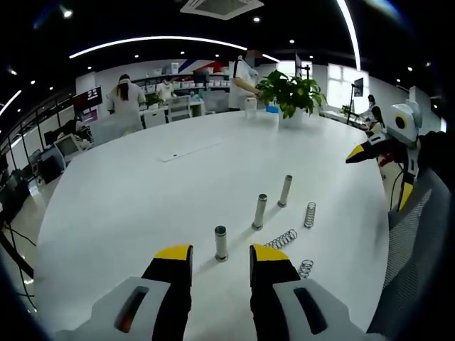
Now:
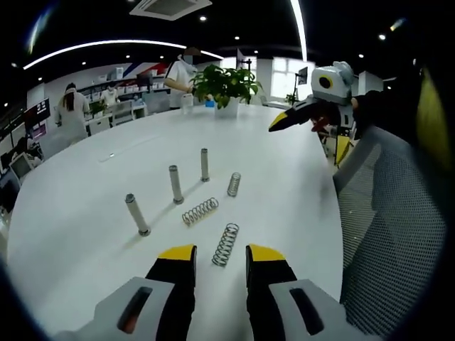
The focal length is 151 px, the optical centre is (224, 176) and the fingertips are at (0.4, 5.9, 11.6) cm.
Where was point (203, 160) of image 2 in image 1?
[286, 187]
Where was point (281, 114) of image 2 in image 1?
[358, 146]
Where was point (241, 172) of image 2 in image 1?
[316, 201]
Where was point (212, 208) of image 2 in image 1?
[291, 240]
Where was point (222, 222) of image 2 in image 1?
[299, 256]
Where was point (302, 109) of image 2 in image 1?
[376, 144]
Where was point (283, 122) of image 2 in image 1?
[359, 155]
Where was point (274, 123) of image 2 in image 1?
[351, 155]
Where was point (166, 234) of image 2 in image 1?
[243, 262]
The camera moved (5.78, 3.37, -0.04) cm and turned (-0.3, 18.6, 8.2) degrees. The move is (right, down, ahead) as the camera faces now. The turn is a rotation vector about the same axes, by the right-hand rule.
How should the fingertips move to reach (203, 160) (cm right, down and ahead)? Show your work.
Same point in image 1: (286, 187)
Lens distortion: too large to triangulate
Depth ≈ 24.8 cm
Right of the camera = (x − centre x) × depth ÷ focal length = (203 − 224) × 24.8 ÷ 151 = -3.4 cm
Down from the camera = (y − centre y) × depth ÷ focal length = (160 − 176) × 24.8 ÷ 151 = -2.6 cm
From the fingertips = (right, down, depth) − fingertips = (-3.4, -2.6, 24.8) − (0.4, 5.9, 11.6) = (-3.8, -8.5, 13.2) cm
If I closed now, would that point be between the fingertips? no
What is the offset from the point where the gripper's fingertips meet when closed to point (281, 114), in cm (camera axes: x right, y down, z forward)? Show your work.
Same point in image 1: (358, 146)
Lens distortion: too large to triangulate
Depth ≈ 26.3 cm
Right of the camera ≈ 11.3 cm
Down from the camera ≈ -12.3 cm
From the fingertips = (right, down, depth) − fingertips = (11.3, -12.3, 26.3) − (0.4, 5.9, 11.6) = (10.9, -18.2, 14.7) cm
If I closed now, would that point be between the fingertips? no
